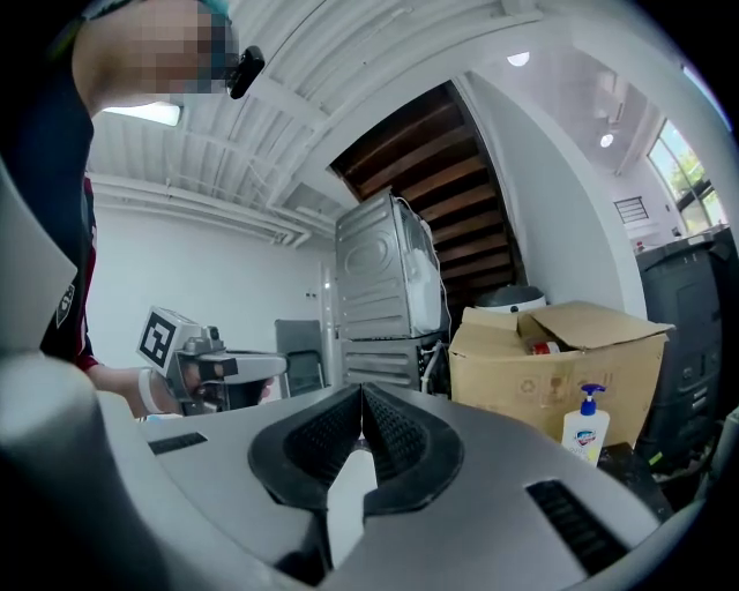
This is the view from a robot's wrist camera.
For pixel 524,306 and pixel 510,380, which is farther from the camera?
The farther one is pixel 524,306.
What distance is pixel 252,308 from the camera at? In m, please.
Around 1.855 m.
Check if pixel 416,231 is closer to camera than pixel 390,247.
No.
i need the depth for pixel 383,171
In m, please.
Close to 1.445 m.
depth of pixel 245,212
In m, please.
About 1.547 m.
